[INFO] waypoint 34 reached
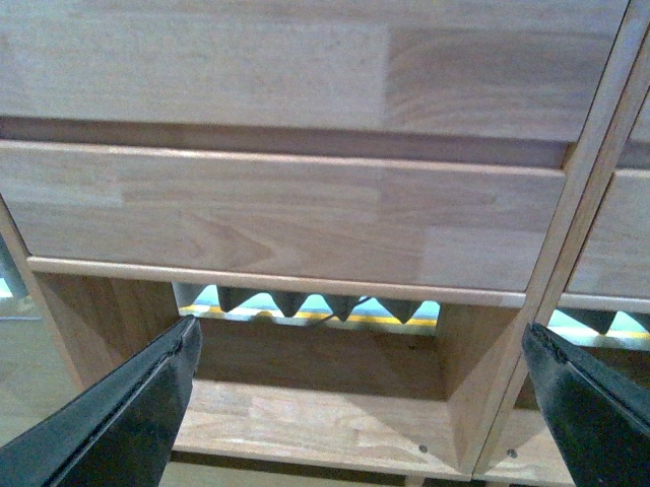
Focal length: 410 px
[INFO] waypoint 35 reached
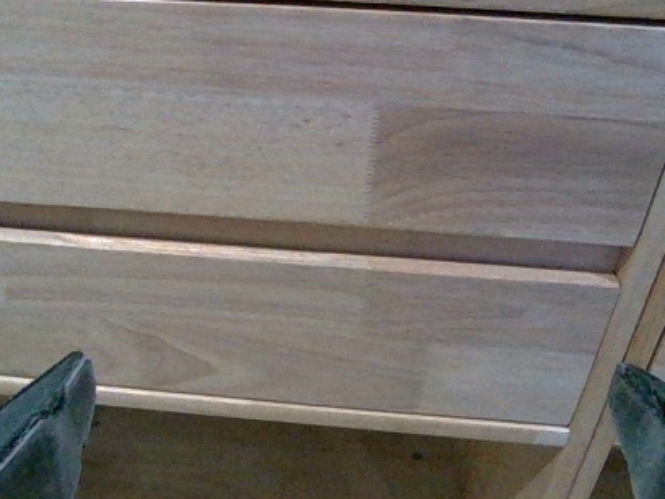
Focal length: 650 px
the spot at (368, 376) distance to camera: 47.9 centimetres
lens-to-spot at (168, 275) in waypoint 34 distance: 46.0 centimetres
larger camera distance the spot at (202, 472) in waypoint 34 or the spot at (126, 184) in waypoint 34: the spot at (202, 472) in waypoint 34
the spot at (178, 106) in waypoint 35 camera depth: 37.1 centimetres
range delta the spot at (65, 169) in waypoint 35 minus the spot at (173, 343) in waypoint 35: -7.3 centimetres
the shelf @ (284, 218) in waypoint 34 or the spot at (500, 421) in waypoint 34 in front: the shelf @ (284, 218) in waypoint 34
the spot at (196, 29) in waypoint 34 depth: 32.1 centimetres
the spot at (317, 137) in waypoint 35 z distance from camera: 37.7 centimetres
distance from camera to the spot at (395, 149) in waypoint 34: 35.6 centimetres
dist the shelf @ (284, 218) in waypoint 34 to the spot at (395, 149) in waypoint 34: 12.8 centimetres
